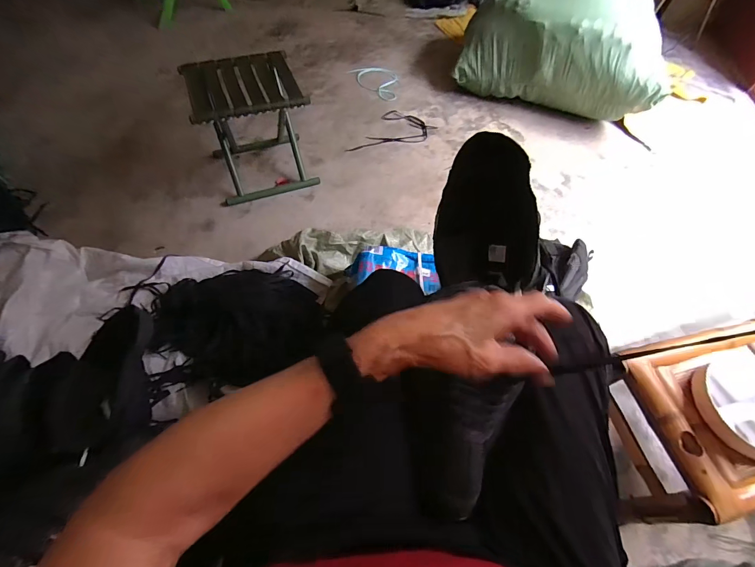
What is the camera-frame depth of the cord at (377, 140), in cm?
135.6
